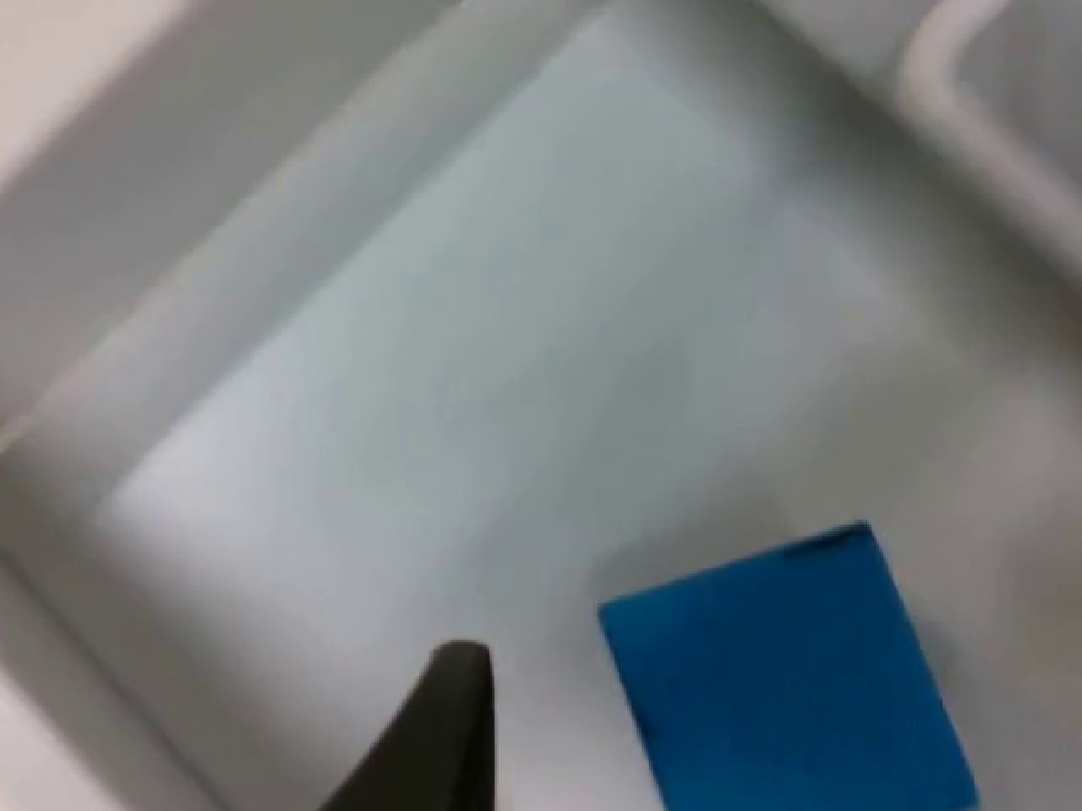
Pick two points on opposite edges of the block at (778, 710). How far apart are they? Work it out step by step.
True span ~ 4.5 cm
Opposite edges: (648, 754), (926, 662)
Apparent span = sqrt((926 - 648)**2 + (754 - 662)**2) = 293 px
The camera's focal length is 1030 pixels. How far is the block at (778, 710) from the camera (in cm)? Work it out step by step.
Distance from the camera = focal length * true span / apparent span = 1030 * 4.5 / 293 = 15.8 cm
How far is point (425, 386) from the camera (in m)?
0.233
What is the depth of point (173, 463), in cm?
22.6
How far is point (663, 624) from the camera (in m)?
0.164
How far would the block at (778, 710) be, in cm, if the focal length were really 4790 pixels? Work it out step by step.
Distance from the camera = focal length * true span / apparent span = 4790 * 4.5 / 293 = 73.6 cm
